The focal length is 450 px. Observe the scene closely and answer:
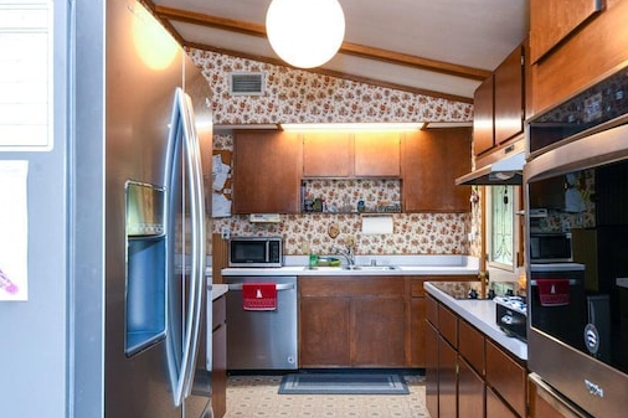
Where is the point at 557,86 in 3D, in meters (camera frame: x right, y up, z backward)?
(0.60, 0.30, -1.10)

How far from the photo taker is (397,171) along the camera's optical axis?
4307 millimetres

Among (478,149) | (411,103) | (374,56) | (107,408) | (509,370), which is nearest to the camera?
(107,408)

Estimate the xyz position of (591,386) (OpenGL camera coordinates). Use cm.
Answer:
(57, -37, -89)

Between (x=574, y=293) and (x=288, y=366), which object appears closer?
(x=574, y=293)

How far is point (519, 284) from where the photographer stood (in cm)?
245

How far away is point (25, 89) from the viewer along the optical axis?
36.2 inches

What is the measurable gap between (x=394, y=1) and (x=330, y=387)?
290cm

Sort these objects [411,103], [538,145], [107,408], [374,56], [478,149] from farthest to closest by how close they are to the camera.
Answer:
[411,103]
[374,56]
[478,149]
[538,145]
[107,408]

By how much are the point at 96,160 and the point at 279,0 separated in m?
1.57

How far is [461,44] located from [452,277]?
196cm

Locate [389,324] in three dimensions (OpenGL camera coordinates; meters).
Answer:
(0.68, -1.04, -3.94)

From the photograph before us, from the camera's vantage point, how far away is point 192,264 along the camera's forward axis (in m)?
1.29

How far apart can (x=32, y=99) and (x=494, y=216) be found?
3.49 meters

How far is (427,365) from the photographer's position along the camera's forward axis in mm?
2837

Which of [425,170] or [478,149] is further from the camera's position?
[425,170]

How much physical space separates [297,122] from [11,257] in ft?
11.4

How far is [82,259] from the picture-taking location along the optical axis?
2.95 feet

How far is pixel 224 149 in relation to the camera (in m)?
4.67

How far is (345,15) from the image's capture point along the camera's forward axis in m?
3.03

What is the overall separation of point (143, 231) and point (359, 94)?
3479mm

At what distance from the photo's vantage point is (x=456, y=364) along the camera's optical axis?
215 centimetres

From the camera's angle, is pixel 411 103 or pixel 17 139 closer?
pixel 17 139
